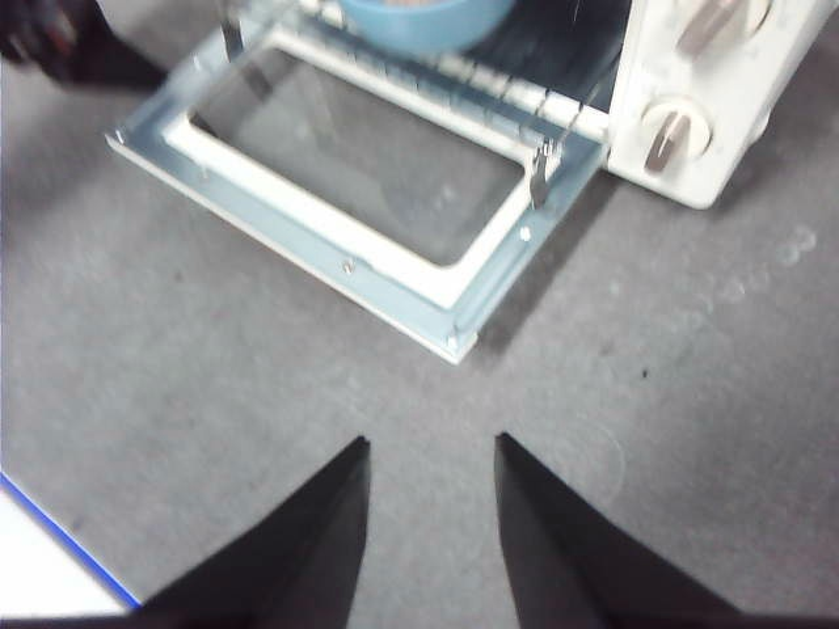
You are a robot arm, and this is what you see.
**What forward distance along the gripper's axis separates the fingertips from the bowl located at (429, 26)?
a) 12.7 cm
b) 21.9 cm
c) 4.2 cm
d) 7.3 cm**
b

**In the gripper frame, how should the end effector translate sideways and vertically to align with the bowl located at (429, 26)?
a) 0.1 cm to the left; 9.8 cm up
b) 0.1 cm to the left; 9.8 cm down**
a

